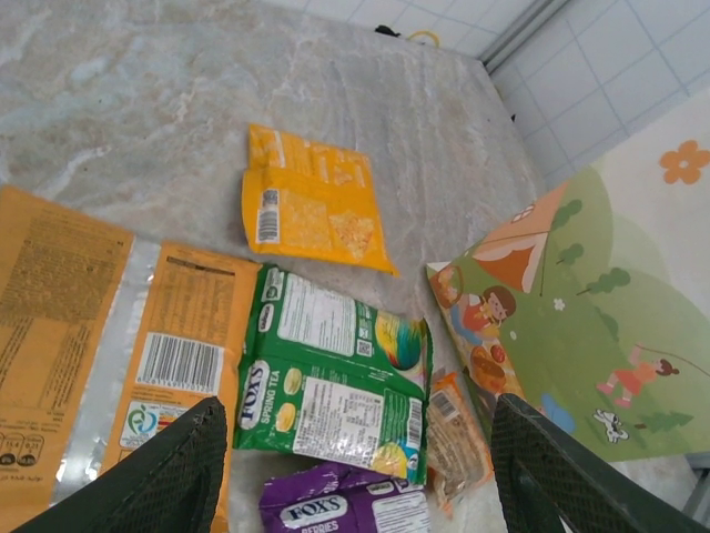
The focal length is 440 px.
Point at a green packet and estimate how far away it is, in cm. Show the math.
Position in the image: (336, 371)
Edges: (325, 458), (356, 301)
Span in the image = sqrt((356 - 325)^2 + (458 - 301)^2) = 160 px
Real span ≈ 11.9 cm
Depth = focal length * real span / span in the image = 440 * 11.9 / 160 = 32.7 cm
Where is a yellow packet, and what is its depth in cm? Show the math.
Position in the image: (308, 202)
Edges: (242, 186), (377, 208)
Span in the image = sqrt((377 - 242)^2 + (208 - 186)^2) = 137 px
Real span ≈ 12.3 cm
Depth = focal length * real span / span in the image = 440 * 12.3 / 137 = 39.5 cm
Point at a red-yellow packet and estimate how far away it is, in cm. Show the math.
Position in the image: (459, 455)
Edges: (441, 378), (465, 490)
Span in the image = sqrt((465 - 441)^2 + (490 - 378)^2) = 115 px
Real span ≈ 8.9 cm
Depth = focal length * real span / span in the image = 440 * 8.9 / 115 = 34.1 cm
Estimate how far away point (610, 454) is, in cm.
30.8
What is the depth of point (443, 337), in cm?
41.8
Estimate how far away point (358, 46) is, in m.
0.542
